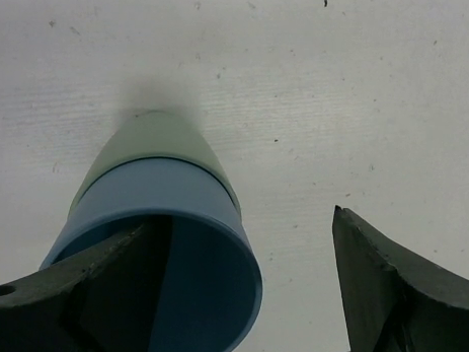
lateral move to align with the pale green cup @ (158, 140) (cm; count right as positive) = -4.8
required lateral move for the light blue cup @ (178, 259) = left
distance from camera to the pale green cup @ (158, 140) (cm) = 19.9
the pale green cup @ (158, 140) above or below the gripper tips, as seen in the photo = above
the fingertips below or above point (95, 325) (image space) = above
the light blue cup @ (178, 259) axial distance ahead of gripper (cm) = 2.0
